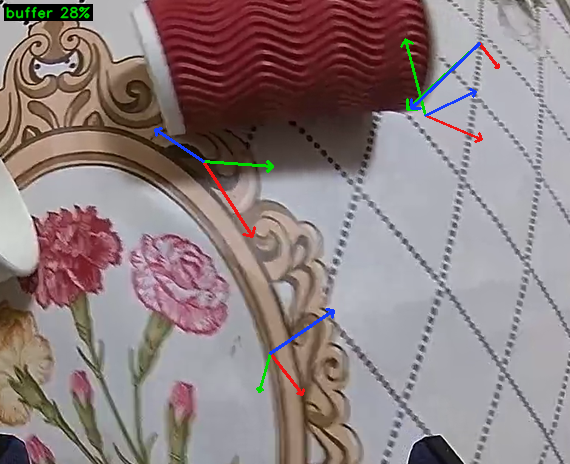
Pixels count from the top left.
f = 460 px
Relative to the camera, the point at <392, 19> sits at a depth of 6 in.
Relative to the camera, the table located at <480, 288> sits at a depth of 9 in.
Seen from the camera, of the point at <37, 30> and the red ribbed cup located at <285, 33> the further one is the point at <37, 30>.
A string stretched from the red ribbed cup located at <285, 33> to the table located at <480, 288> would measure 6 in.
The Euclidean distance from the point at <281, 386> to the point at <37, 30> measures 9 in.
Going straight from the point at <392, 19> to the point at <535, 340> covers 7 in.
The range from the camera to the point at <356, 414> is 8 in.
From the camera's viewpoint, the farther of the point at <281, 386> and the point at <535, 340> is the point at <535, 340>.
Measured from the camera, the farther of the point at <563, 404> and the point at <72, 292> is the point at <563, 404>.
